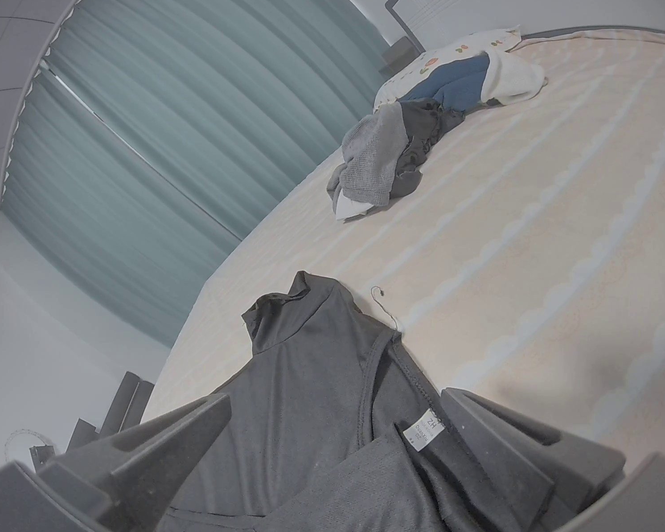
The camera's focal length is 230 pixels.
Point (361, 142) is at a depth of 37 cm.
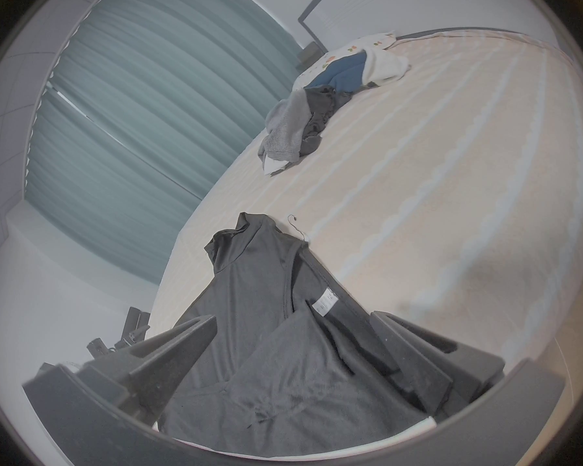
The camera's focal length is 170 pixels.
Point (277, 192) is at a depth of 36 cm.
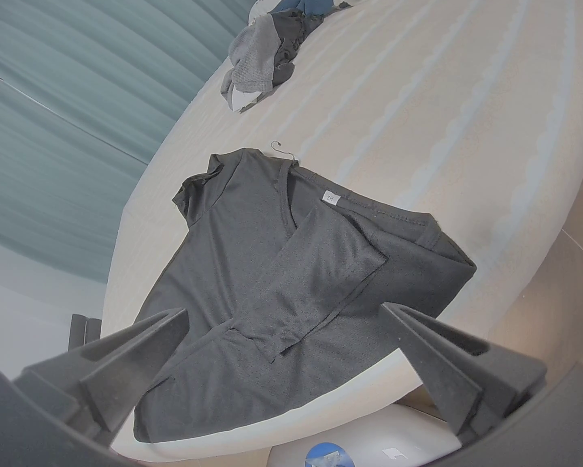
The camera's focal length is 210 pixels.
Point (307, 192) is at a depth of 23 cm.
